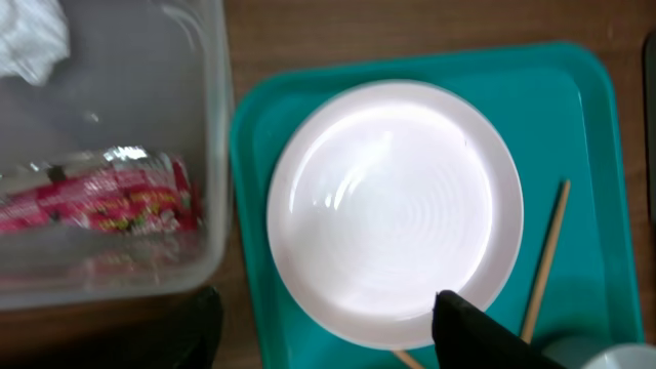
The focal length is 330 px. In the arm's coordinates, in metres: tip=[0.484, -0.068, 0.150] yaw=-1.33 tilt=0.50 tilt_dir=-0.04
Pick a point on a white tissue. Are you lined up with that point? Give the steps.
White tissue: at (31, 36)
Where the gripper would land: (297, 238)
Error right in the image ≈ -0.169 m
Error up in the image ≈ 0.128 m
Image right, in the arm's axes = (cos(yaw), sin(yaw)) = (cos(-1.33), sin(-1.33)) = (0.238, -0.971)
Image up, in the arm's axes = (-sin(yaw), cos(yaw)) = (0.971, 0.238)
Move = error right × image right + error up × image up = -0.169 × (0.238, -0.971) + 0.128 × (0.971, 0.238) = (0.084, 0.195) m
Target = tip + move = (0.484, -0.068) + (0.084, 0.195) = (0.568, 0.127) m
Distance to move = √(0.084² + 0.195²) = 0.212 m
Lined up (within 0.02 m)? 0.212 ≥ 0.02, so no
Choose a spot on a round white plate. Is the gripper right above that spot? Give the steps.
Round white plate: at (395, 209)
Where the gripper would land: (297, 238)
Error right in the image ≈ 0.073 m
Error up in the image ≈ 0.019 m
Image right, in the arm's axes = (cos(yaw), sin(yaw)) = (cos(-1.33), sin(-1.33)) = (0.238, -0.971)
Image up, in the arm's axes = (-sin(yaw), cos(yaw)) = (0.971, 0.238)
Move = error right × image right + error up × image up = 0.073 × (0.238, -0.971) + 0.019 × (0.971, 0.238) = (0.036, -0.066) m
Target = tip + move = (0.484, -0.068) + (0.036, -0.066) = (0.520, -0.134) m
Distance to move = √(0.036² + (-0.066)²) = 0.075 m
Lined up (within 0.02 m)? 0.075 ≥ 0.02, so no
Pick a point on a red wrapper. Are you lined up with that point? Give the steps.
Red wrapper: at (97, 195)
Where the gripper would land: (297, 238)
Error right in the image ≈ -0.118 m
Error up in the image ≈ 0.029 m
Image right, in the arm's axes = (cos(yaw), sin(yaw)) = (cos(-1.33), sin(-1.33)) = (0.238, -0.971)
Image up, in the arm's axes = (-sin(yaw), cos(yaw)) = (0.971, 0.238)
Move = error right × image right + error up × image up = -0.118 × (0.238, -0.971) + 0.029 × (0.971, 0.238) = (0.000, 0.121) m
Target = tip + move = (0.484, -0.068) + (0.000, 0.121) = (0.484, 0.053) m
Distance to move = √(0.000² + 0.121²) = 0.121 m
Lined up (within 0.02 m)? 0.121 ≥ 0.02, so no
